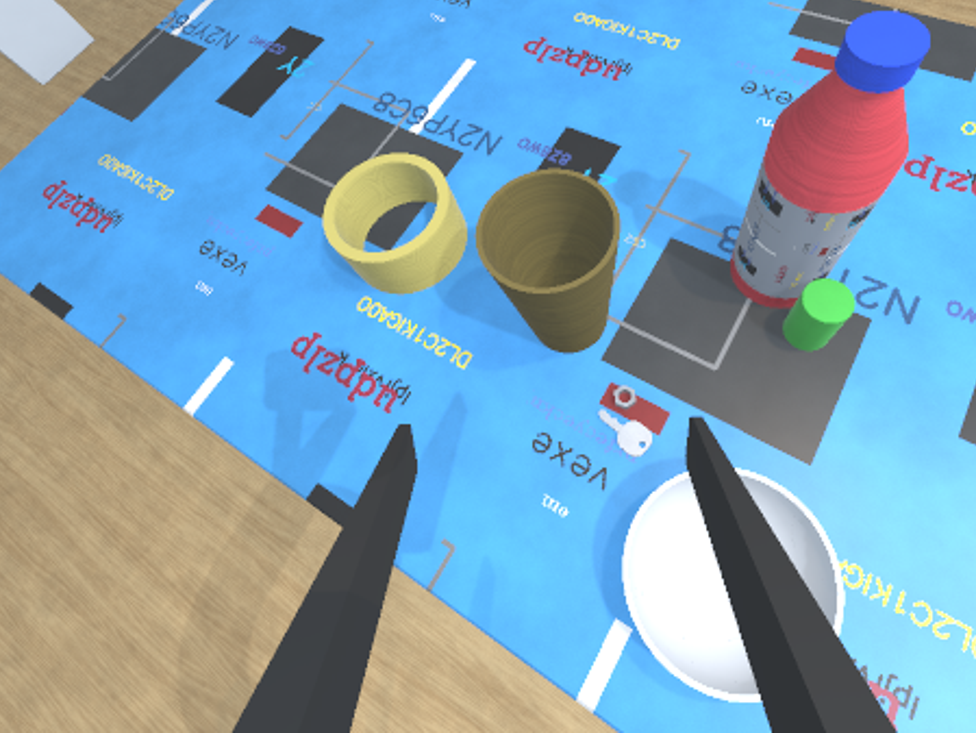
the bottle sideways correction	right by 5 inches
Vertical direction from the tool axis to the bottle in wrist view	up
the roll of tape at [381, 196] lateral displacement from the jaws	left by 5 inches
